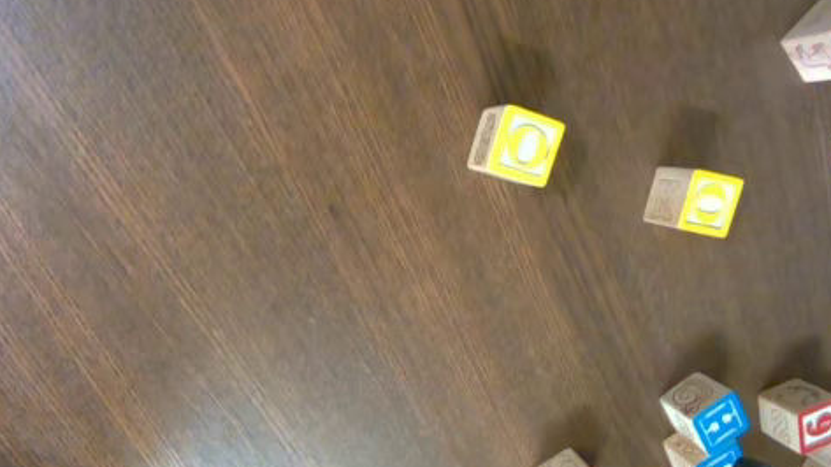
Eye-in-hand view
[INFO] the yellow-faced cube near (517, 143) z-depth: 25.7 cm.
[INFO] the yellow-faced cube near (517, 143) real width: 3.9 cm.
